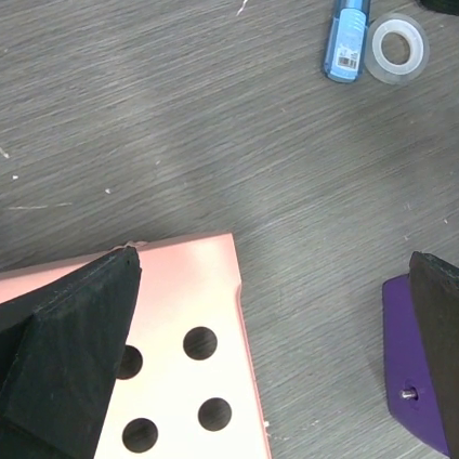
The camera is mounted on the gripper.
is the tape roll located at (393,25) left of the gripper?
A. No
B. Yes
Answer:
A
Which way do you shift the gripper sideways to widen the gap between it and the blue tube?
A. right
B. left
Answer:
B
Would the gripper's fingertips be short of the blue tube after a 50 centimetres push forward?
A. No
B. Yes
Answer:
A
